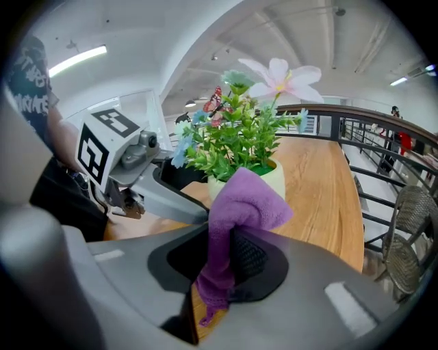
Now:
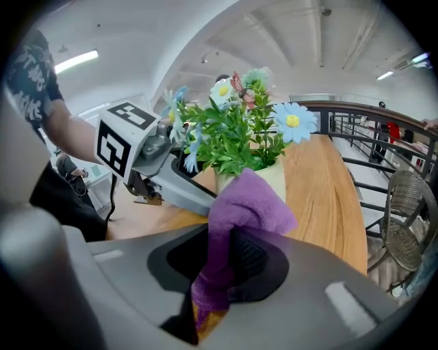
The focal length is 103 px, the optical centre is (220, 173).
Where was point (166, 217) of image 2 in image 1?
[158, 222]
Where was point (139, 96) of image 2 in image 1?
[148, 91]
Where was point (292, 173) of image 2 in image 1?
[295, 186]
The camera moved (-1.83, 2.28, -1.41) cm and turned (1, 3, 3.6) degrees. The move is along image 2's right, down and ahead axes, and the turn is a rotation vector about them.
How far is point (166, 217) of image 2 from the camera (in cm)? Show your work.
Same point in image 1: (158, 222)
Lens distortion: too large to triangulate
Depth ≈ 17.9 cm
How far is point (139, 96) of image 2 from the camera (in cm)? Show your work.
Same point in image 1: (148, 91)
Lens distortion: too large to triangulate
Depth ≈ 193.4 cm
